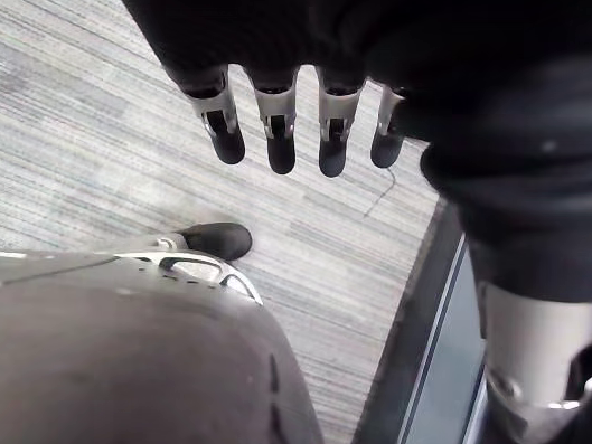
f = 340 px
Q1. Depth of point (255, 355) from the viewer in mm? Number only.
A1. 142

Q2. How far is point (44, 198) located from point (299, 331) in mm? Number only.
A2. 434

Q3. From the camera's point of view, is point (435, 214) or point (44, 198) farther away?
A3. point (435, 214)

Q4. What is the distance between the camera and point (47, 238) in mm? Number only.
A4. 522

